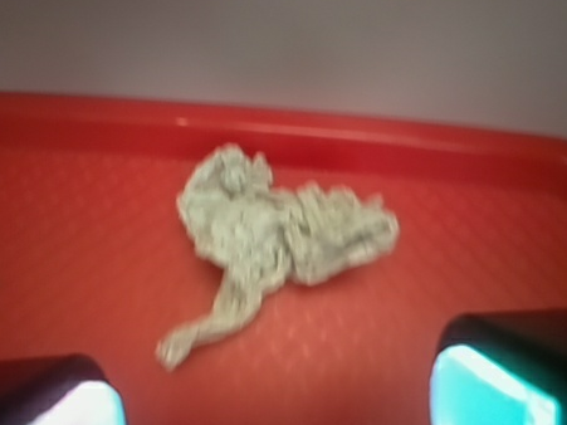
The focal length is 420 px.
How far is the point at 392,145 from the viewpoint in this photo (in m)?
0.165

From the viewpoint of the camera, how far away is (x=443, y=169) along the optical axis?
16.9 centimetres

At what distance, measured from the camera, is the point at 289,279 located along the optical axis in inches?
6.13

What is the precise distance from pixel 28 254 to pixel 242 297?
8.7cm

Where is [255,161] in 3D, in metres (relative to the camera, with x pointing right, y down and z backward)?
(-0.011, -0.020, -0.163)

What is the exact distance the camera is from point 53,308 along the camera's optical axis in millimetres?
149

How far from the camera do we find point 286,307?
15.2cm

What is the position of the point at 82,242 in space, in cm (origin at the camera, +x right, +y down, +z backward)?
(-7.8, 1.1, -15.8)

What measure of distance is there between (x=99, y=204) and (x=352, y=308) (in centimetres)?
10.7

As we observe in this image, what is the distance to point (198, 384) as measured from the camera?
14.2cm

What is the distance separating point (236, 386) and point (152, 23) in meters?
0.127

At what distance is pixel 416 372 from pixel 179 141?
12.7cm

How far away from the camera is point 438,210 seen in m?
0.168

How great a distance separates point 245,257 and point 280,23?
78 mm

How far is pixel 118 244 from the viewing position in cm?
15.8

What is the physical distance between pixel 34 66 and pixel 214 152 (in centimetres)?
8.0

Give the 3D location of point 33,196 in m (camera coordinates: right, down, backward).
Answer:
(-0.102, -0.006, -0.164)

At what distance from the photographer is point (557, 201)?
170 millimetres
